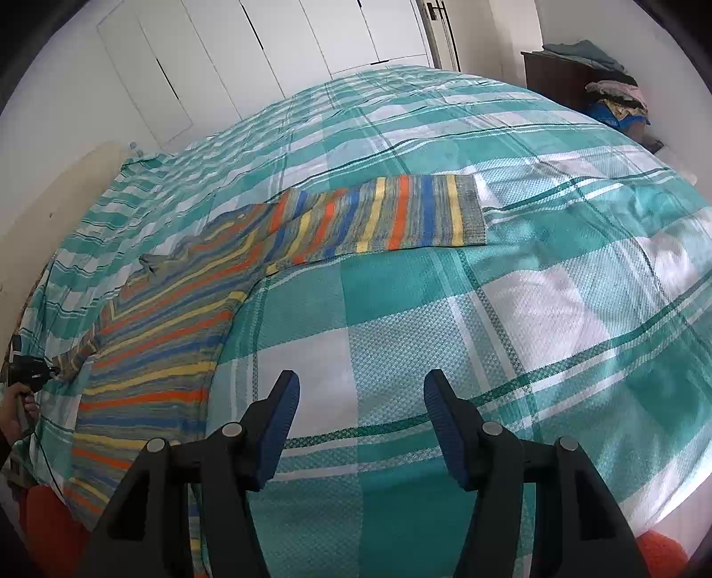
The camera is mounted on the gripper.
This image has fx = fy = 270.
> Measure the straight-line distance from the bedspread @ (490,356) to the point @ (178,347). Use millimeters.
The distance is about 279 millimeters.
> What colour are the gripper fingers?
Black
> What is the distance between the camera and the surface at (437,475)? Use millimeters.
It's roughly 110 millimeters from the lens.
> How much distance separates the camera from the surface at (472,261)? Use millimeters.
Depth: 192 millimeters.
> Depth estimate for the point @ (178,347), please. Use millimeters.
It's about 236 millimeters away.
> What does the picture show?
A striped, long-sleeved garment lies on a bed with a checked cover, with black gripper fingers in the foreground and a hand holding a dark device at the left.
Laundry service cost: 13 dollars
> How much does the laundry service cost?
The laundry service costs 13 dollars.
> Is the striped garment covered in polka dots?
No, it has stripes rather than polka dots.
